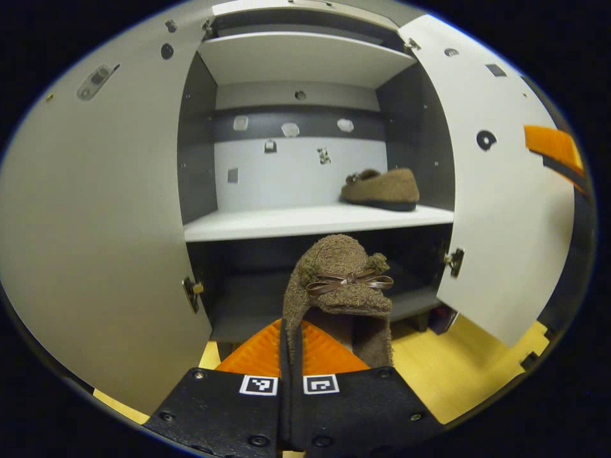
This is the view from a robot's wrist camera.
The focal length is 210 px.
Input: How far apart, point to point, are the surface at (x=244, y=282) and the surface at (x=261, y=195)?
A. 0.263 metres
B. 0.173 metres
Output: A. 0.263 metres
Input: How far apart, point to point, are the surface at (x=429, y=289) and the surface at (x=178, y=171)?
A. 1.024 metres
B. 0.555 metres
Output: B. 0.555 metres
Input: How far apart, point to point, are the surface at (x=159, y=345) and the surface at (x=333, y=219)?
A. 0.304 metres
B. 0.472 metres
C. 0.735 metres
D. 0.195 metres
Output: A. 0.304 metres
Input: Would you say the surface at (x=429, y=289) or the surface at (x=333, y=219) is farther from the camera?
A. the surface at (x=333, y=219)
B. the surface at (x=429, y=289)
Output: B. the surface at (x=429, y=289)
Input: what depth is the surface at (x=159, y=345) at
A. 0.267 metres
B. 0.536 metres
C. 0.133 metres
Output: C. 0.133 metres
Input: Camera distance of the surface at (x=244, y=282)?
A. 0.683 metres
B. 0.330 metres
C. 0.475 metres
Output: C. 0.475 metres
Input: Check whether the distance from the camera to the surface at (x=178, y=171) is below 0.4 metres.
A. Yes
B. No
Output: A. Yes
